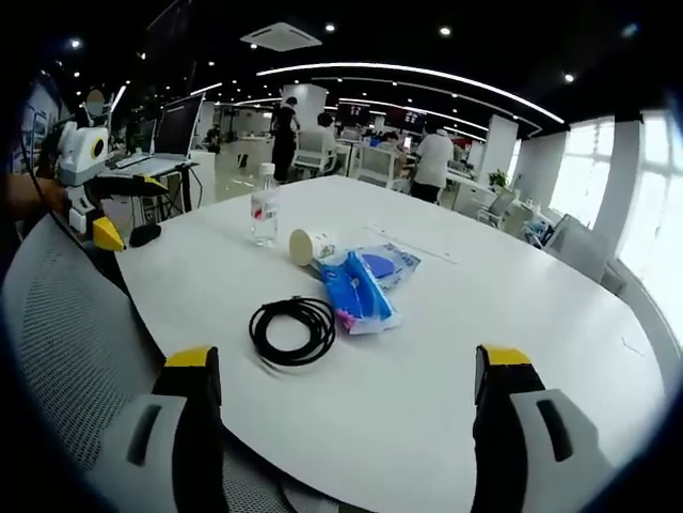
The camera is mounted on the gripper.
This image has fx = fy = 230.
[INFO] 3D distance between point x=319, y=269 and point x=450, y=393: 297 millimetres.
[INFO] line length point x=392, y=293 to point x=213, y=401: 372 millimetres.
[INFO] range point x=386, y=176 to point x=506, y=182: 2108 millimetres.
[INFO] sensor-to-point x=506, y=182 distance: 2803 millimetres.
